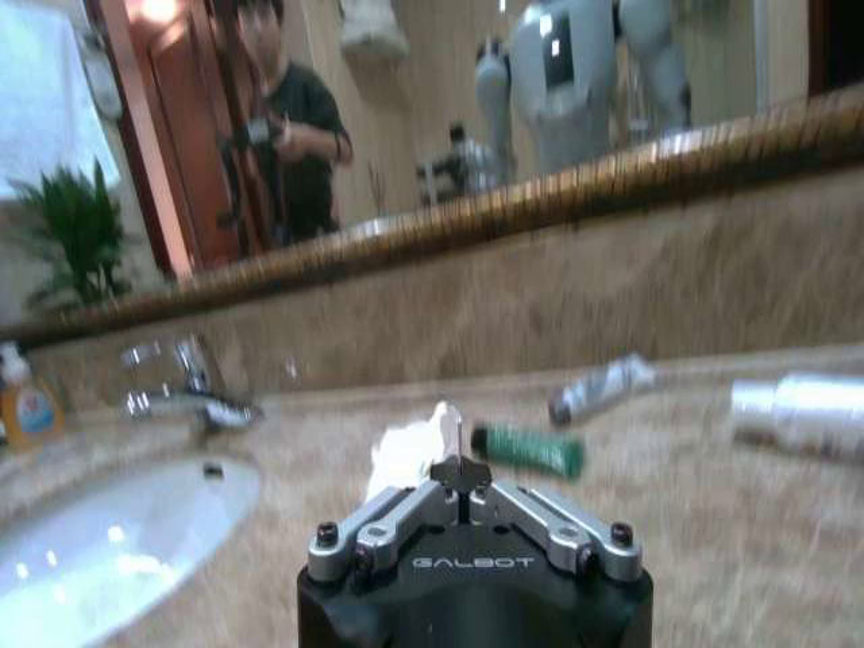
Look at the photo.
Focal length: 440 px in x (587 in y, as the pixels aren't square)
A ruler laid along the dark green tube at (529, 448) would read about 10.1 cm.
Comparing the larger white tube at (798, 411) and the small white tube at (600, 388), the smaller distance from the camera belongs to the larger white tube.
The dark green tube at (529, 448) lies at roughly 38.9 cm from the camera.
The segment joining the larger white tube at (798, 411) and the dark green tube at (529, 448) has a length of 19.7 cm.
